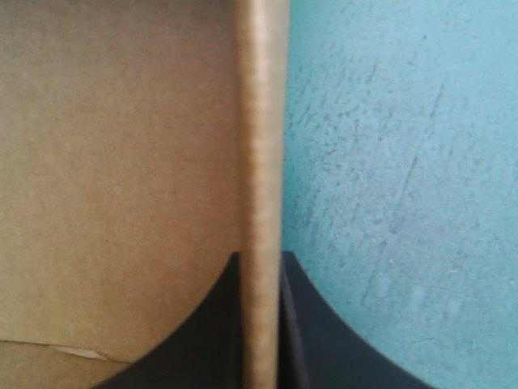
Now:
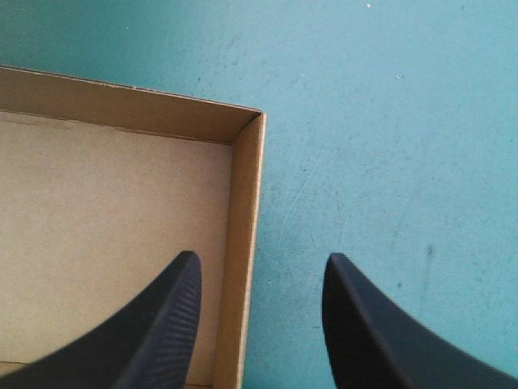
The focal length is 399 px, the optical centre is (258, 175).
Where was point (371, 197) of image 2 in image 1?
out of view
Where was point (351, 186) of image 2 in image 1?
out of view
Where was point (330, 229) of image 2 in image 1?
out of view
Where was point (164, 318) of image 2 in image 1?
on the gripper
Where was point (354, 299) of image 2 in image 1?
on the gripper
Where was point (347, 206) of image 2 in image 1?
out of view
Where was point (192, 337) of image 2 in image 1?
on the gripper
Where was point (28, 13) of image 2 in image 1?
out of view
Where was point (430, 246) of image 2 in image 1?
out of view
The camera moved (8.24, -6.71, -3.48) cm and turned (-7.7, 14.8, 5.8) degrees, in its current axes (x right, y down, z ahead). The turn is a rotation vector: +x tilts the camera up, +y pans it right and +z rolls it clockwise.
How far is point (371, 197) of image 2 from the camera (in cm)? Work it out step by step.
Match in image 1: out of view, so can't triangulate
Depth ~ 32.2 cm
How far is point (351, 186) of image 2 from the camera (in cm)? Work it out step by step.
Match in image 1: out of view, so can't triangulate
Depth ~ 32.2 cm
